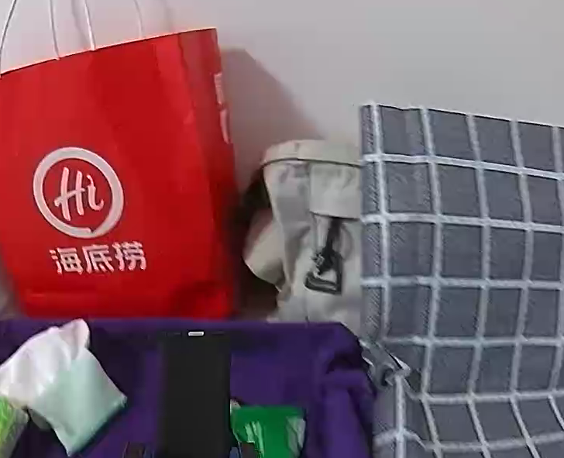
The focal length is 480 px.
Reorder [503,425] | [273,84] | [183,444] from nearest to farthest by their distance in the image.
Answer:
[183,444], [503,425], [273,84]

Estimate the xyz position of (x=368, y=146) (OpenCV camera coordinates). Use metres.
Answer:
(0.063, -0.061, 0.337)

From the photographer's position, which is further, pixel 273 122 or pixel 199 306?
pixel 273 122

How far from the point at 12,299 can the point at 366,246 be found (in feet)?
1.25

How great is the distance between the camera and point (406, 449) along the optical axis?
26.9cm

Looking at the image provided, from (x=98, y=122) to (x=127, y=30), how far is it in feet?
0.48

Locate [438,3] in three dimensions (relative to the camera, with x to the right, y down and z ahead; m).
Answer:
(0.162, -0.230, 0.425)

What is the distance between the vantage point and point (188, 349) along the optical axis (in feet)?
0.45

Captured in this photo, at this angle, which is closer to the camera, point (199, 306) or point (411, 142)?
point (411, 142)

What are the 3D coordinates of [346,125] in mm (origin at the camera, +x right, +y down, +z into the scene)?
(68, -106, 481)

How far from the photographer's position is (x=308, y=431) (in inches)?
12.60

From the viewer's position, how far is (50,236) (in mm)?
403

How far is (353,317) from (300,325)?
4.6 centimetres

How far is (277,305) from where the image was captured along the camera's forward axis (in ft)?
1.50

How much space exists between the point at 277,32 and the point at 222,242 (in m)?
0.22

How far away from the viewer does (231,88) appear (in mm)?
467

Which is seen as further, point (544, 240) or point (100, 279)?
point (100, 279)

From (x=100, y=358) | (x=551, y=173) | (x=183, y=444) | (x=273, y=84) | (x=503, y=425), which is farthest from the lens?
(x=273, y=84)

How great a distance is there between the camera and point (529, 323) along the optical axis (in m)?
0.33

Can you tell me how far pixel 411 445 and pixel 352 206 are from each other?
186 millimetres

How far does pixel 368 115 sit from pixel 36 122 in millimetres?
262

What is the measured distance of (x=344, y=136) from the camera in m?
0.48

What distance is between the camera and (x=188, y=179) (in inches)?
14.93
